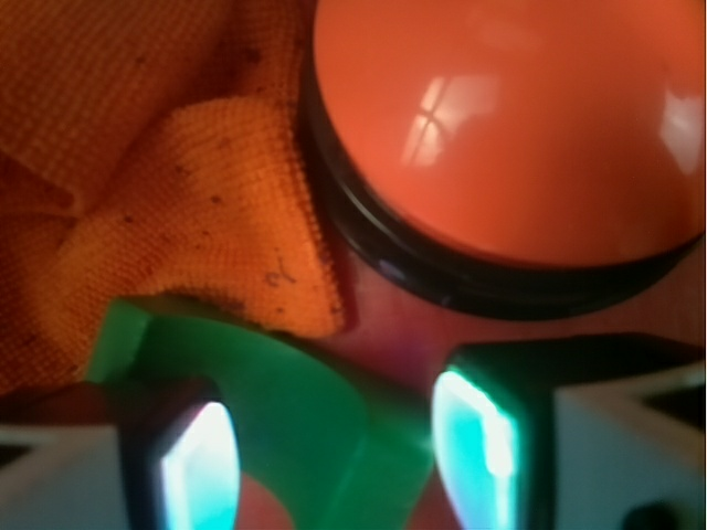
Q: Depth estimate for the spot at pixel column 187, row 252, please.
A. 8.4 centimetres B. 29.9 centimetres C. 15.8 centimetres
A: A. 8.4 centimetres
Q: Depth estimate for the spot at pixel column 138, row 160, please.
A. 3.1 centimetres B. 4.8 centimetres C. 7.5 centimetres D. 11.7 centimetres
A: C. 7.5 centimetres
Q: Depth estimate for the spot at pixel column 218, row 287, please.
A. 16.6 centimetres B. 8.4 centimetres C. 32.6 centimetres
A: B. 8.4 centimetres
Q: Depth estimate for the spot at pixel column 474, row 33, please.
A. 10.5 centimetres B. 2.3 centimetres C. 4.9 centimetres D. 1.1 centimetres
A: C. 4.9 centimetres
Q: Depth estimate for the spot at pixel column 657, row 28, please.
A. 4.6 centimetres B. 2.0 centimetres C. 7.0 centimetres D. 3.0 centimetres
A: A. 4.6 centimetres
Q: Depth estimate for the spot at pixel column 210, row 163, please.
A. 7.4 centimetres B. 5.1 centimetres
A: A. 7.4 centimetres
